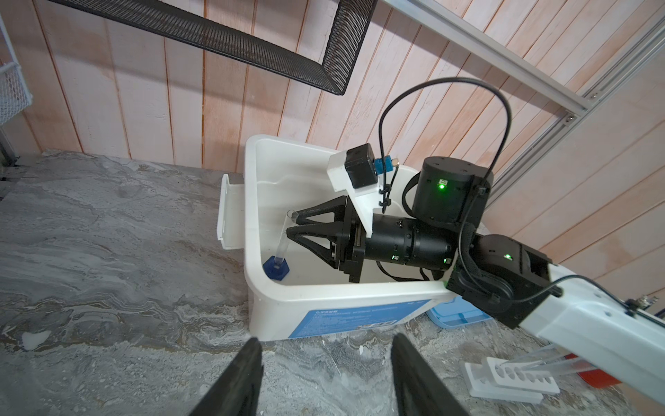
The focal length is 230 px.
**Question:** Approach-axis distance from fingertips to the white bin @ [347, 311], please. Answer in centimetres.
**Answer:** 13.7 centimetres

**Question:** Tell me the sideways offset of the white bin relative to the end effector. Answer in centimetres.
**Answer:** 2.8 centimetres right

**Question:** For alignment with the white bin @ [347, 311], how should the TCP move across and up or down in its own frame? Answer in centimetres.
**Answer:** 2.8 centimetres right, 13.1 centimetres down

